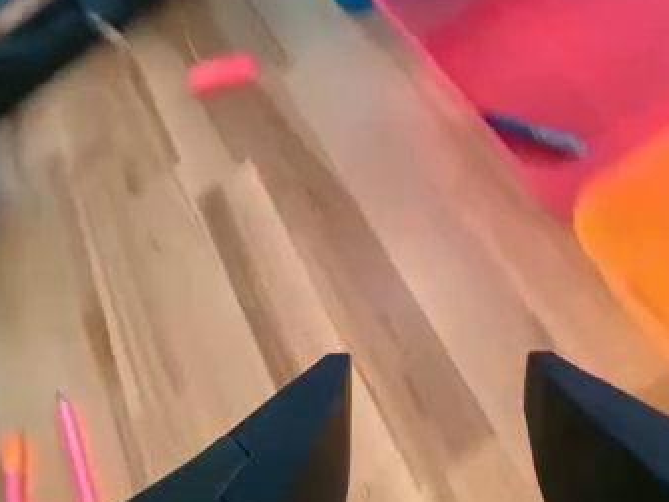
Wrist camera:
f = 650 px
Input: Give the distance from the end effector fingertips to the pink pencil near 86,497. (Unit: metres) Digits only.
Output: 0.320
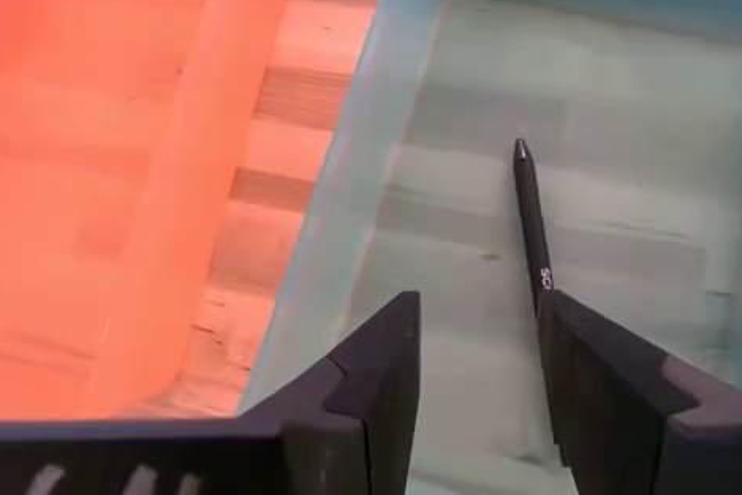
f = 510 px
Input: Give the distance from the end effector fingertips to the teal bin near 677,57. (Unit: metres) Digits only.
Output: 0.210
